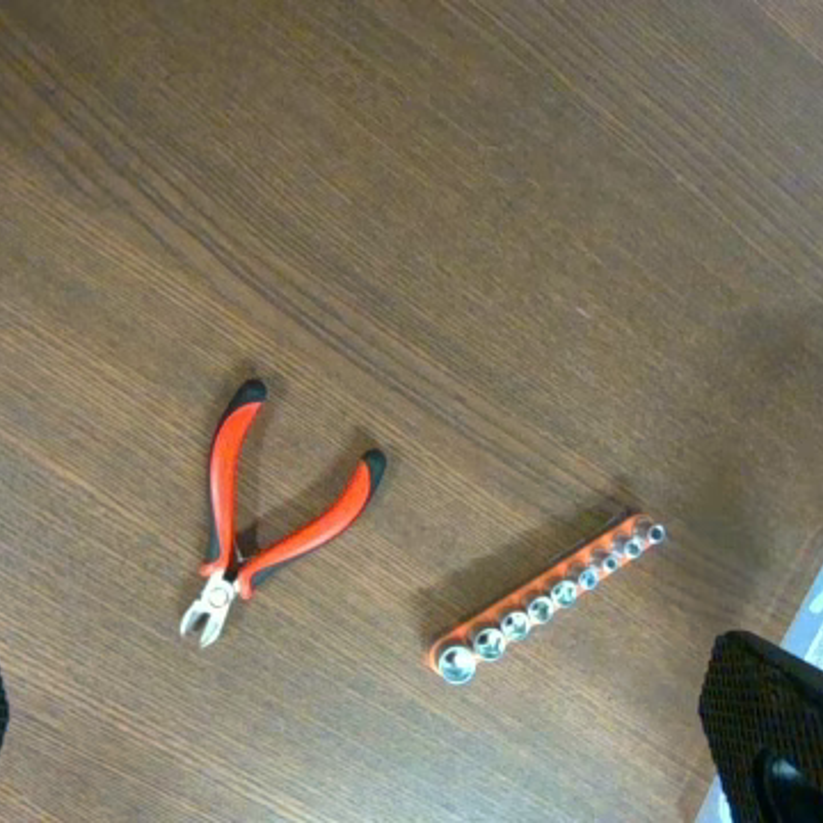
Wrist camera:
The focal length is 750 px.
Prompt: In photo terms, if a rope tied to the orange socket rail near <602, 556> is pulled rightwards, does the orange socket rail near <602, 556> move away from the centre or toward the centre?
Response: away from the centre

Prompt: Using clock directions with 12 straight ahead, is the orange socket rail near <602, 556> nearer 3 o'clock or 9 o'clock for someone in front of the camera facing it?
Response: 9 o'clock

